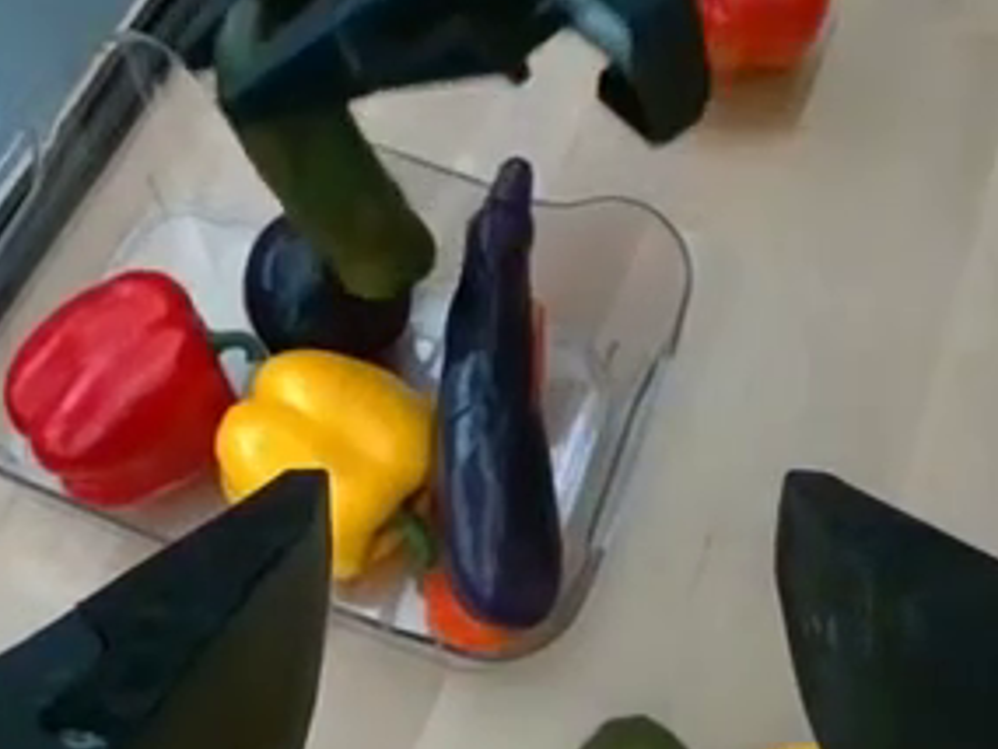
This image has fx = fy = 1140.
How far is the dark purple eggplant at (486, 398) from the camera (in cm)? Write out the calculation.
True size ≈ 14.2 cm
Opposite edges: (472, 222), (505, 623)
Size in pixels = √((505 − 472)² + (623 − 222)²) = 402 px
Depth = focal length × true size ÷ size in pixels = 1140 × 14.2 ÷ 402 = 40.3 cm
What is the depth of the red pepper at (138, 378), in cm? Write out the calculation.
True size ≈ 7.7 cm
Opposite edges: (60, 478), (192, 310)
Size in pixels = √((192 − 60)² + (478 − 310)²) = 214 px
Depth = focal length × true size ÷ size in pixels = 1140 × 7.7 ÷ 214 = 41.0 cm
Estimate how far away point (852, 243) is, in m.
0.516
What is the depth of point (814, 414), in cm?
48.1
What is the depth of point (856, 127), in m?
0.543
